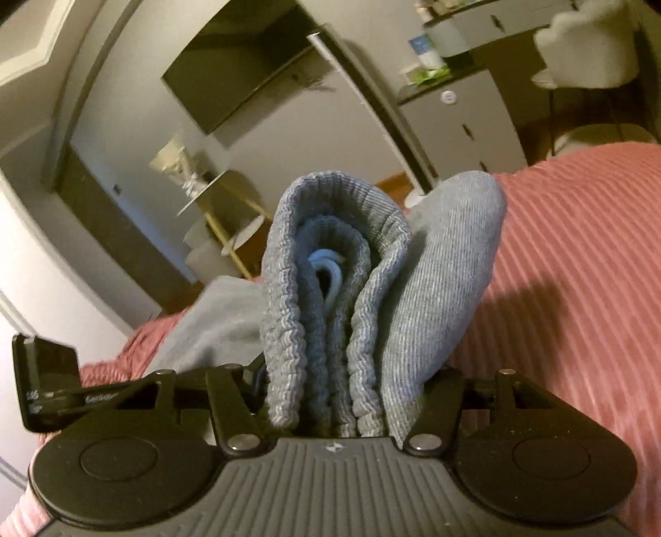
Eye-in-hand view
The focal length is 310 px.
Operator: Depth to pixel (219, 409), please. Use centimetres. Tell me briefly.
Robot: From where the picture was taken, pixel (219, 409) is about 6.8 cm away.
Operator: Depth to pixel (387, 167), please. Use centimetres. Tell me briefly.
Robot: From where the picture was taken, pixel (387, 167) is about 177.3 cm away.
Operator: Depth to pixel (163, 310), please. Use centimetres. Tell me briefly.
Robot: From where the picture was taken, pixel (163, 310) is about 317.0 cm away.
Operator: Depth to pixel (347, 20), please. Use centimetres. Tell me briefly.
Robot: From where the picture was taken, pixel (347, 20) is about 113.4 cm away.
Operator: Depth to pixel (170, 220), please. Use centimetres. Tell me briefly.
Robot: From where the picture was taken, pixel (170, 220) is about 240.5 cm away.
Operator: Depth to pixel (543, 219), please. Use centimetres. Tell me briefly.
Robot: From where the picture was taken, pixel (543, 219) is about 27.6 cm away.
